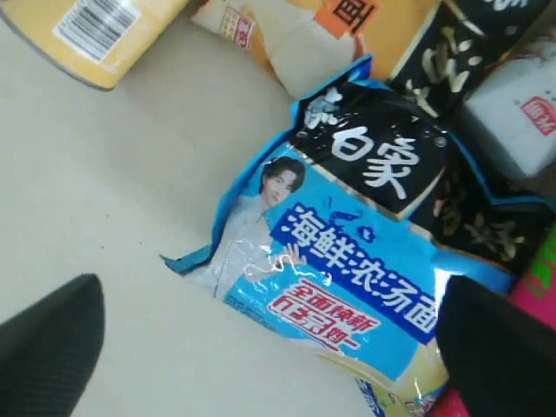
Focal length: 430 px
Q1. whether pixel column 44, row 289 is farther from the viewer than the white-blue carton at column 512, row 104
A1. Yes.

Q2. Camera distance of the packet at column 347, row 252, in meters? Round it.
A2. About 0.19 m from the camera.

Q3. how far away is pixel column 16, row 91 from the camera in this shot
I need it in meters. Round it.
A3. The camera is 0.28 m from pixel column 16, row 91.

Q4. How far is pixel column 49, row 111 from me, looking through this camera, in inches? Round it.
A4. It's 11 in away.

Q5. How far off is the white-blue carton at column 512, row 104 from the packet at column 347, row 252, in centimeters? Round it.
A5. Somewhere around 10 cm.

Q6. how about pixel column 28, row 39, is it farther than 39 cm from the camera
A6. No.

